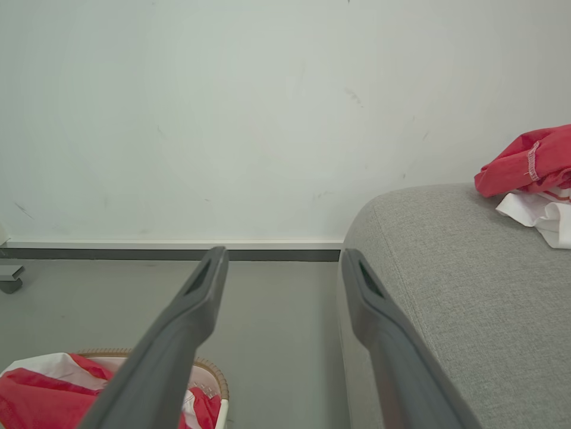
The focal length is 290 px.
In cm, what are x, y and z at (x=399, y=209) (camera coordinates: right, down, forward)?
(15.6, -0.7, 39.6)

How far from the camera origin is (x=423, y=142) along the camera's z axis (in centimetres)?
65.1

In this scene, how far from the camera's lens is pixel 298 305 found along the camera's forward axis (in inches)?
27.50

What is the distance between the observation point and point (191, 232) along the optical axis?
32.18 inches

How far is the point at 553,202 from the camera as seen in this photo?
0.280 m

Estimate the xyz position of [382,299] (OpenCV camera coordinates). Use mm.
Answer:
(28, 24, 81)

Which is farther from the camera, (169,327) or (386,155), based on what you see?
(386,155)

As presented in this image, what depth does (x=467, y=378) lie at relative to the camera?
195 millimetres

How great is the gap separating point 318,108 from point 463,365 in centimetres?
55.0

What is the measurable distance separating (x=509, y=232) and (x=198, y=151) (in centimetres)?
62.0

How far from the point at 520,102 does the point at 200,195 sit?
2.458 feet

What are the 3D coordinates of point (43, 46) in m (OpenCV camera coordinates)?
(-0.505, -0.350, 0.608)

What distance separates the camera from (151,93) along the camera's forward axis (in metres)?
0.642

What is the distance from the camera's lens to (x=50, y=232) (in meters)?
0.850

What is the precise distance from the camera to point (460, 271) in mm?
271

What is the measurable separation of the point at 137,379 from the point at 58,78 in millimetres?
811

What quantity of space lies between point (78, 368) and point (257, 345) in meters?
0.322

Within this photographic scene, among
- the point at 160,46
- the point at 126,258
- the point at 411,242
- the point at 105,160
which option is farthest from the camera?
the point at 126,258

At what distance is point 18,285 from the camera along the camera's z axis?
774 millimetres

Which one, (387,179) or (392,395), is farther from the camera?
(387,179)

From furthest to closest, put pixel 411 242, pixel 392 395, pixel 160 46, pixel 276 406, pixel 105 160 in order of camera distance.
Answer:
pixel 105 160 > pixel 160 46 > pixel 276 406 > pixel 411 242 > pixel 392 395

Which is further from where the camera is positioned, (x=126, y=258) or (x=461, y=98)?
(x=126, y=258)
